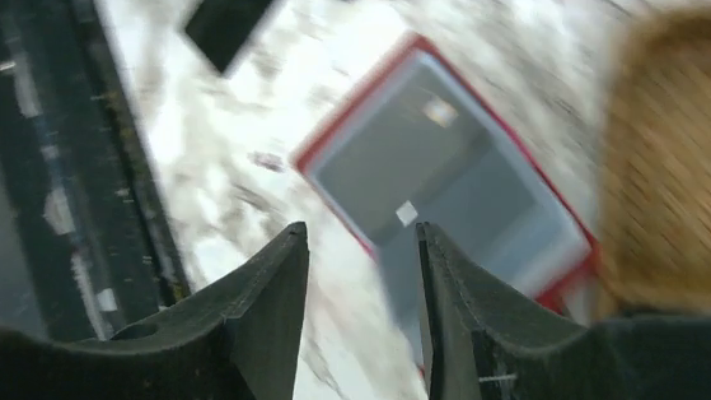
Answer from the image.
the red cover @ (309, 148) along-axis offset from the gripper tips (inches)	5
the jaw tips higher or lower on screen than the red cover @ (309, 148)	lower
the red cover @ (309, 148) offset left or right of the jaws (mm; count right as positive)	-37
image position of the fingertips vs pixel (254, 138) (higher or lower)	lower
